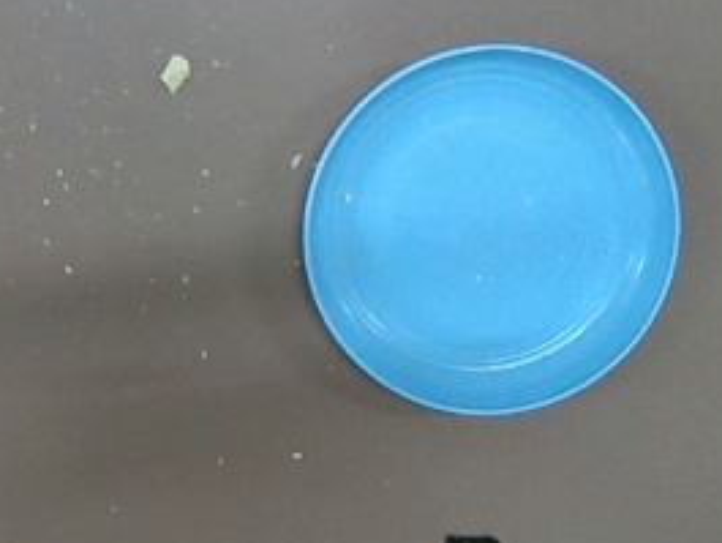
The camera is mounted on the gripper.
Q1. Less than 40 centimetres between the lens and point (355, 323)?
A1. nope

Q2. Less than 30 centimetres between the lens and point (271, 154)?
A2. nope

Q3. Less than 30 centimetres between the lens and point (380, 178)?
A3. nope

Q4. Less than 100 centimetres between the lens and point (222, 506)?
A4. yep

